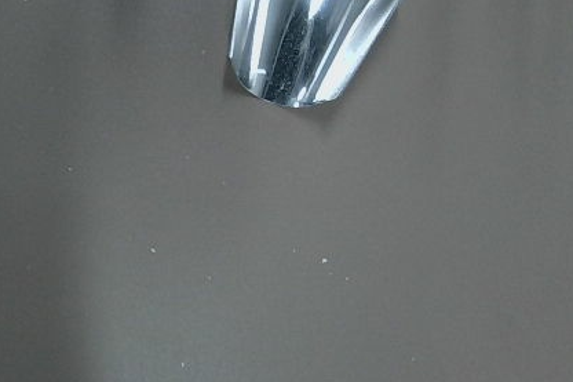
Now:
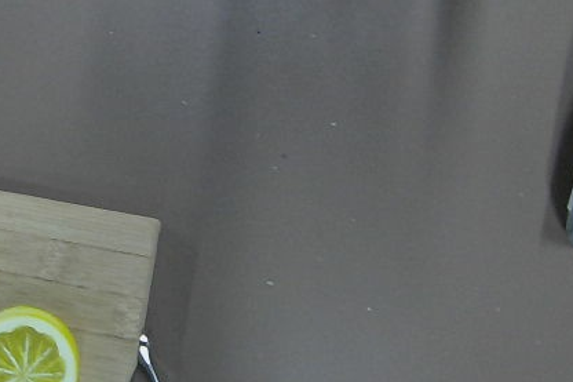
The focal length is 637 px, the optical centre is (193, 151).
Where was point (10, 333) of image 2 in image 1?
out of view
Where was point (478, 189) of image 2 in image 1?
[164, 50]
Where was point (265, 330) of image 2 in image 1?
out of view
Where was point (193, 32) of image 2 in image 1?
out of view
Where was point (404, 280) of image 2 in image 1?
[101, 139]
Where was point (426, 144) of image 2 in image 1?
[114, 11]
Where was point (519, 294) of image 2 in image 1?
[205, 142]
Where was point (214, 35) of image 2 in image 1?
out of view
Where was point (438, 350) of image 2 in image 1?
[135, 200]
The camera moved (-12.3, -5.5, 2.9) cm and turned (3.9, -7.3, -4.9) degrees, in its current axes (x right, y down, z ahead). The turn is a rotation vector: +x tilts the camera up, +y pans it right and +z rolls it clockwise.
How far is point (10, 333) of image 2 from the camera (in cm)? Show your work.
Same point in image 1: out of view, so can't triangulate
Estimated depth ≈ 32.8 cm
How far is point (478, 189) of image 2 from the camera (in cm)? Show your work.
Same point in image 1: (164, 50)
Lens distortion: small
Without the rotation = (164, 50) rotated by (-3.9, 7.3, 4.9) degrees = (252, 95)
Disparity in x = 252 − 478 = -226 px
Pixels from centre = 252 − 193 = 59 px
Depth = (focal length × move right − pixels from centre × move ahead) ÷ disparity = (637 × (-12.3) − 59 × 2.9) ÷ (-226) = (-7835.1 − 171.1) ÷ (-226) = -8006.2 ÷ (-226) = 35.4 cm
